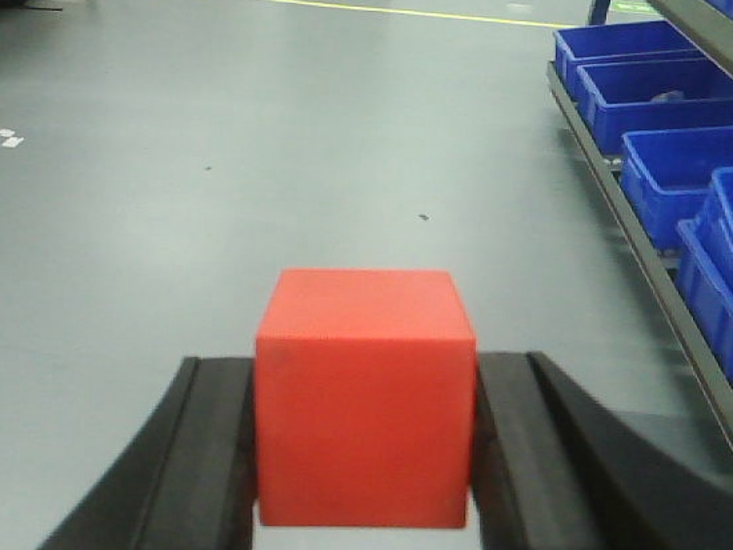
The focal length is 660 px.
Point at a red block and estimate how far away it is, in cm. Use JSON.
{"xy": [365, 362], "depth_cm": 10.4}
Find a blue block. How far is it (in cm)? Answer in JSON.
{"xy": [671, 164], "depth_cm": 171.9}
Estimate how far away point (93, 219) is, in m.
1.85
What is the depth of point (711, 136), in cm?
168.0
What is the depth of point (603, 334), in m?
1.58
